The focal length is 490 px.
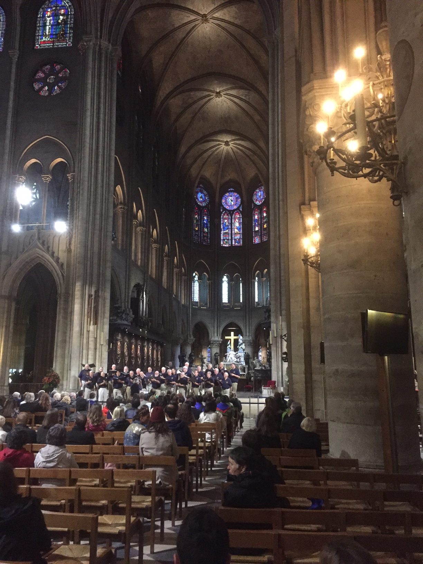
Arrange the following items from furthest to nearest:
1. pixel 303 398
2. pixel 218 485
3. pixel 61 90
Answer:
pixel 61 90 → pixel 303 398 → pixel 218 485

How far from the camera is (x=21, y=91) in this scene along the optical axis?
22.9 m

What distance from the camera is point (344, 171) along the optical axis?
17.4ft

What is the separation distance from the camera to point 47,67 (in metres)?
23.2

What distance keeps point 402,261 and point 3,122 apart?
2123cm

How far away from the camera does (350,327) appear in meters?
6.05

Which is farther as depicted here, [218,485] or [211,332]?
[211,332]

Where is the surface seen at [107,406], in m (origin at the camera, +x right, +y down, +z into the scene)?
(-1.93, 2.33, 9.09)

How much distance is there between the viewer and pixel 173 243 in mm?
37062

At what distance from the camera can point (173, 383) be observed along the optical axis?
58.5 ft

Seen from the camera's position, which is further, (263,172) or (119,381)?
(263,172)

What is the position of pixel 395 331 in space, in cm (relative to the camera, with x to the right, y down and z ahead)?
(181, 49, 478)

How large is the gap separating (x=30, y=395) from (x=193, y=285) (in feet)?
108

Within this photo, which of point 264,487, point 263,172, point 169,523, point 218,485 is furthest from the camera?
point 263,172

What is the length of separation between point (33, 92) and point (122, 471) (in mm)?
22961

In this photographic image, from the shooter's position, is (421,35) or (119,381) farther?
(119,381)

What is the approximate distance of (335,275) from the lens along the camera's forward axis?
630cm

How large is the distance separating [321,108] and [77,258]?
15814mm

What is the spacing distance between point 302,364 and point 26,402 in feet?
19.2

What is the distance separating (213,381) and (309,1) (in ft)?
43.7

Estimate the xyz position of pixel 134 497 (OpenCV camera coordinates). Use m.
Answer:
(-0.67, 1.88, 4.25)

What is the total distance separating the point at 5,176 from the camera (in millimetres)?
21516

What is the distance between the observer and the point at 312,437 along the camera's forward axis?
5.17 metres
